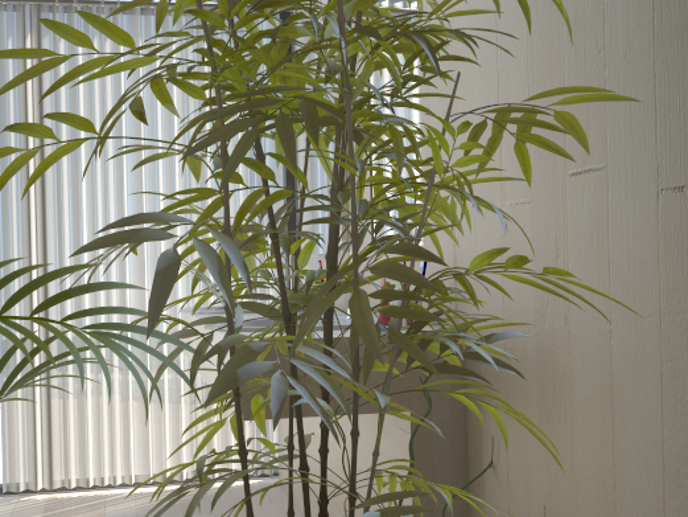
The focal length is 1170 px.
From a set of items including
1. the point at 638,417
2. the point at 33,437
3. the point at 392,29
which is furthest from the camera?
the point at 33,437

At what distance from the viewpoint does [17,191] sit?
4959 mm

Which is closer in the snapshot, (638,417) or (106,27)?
(106,27)

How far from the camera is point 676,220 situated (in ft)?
5.36

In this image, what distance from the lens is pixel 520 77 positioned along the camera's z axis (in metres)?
2.27

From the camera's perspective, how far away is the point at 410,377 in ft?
8.73

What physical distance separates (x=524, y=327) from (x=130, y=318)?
303 centimetres

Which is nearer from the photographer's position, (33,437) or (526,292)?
(526,292)

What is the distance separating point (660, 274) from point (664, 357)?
12 cm

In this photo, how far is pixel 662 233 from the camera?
1678mm

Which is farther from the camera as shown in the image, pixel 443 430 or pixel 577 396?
pixel 443 430

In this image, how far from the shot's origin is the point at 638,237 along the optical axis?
1757mm

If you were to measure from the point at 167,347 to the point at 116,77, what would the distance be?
116 centimetres

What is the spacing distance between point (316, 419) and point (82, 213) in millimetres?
1560

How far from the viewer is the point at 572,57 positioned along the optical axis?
2.00m

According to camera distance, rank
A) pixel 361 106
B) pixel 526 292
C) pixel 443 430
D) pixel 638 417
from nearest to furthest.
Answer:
pixel 361 106 < pixel 638 417 < pixel 526 292 < pixel 443 430

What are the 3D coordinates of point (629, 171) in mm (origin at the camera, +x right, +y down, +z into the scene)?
(441, -135, 1785)

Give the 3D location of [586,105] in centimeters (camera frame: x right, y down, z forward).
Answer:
(41, -26, 195)

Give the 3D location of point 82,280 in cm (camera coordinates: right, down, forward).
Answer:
(-108, 9, 494)

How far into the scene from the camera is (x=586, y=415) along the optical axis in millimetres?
1974

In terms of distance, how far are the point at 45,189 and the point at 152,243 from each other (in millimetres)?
487

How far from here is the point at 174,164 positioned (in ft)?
16.5

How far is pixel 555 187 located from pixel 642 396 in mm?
488
